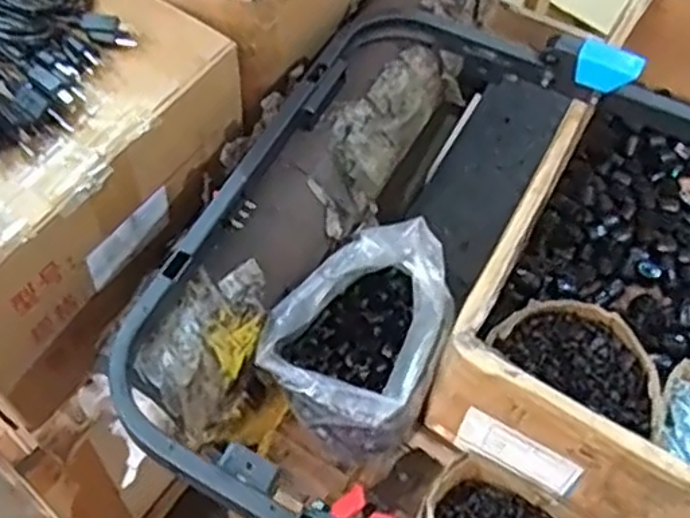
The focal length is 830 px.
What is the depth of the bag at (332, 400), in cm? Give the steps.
Edge pixels: (289, 407), (445, 264)
Physical size: about 19.8 cm
Size in pixels = sqrt((445 - 289)^2 + (407 - 264)^2) = 212 px
Distance = focal length * physical size / size in pixels = 830 * 19.8 / 212 = 77.5 cm
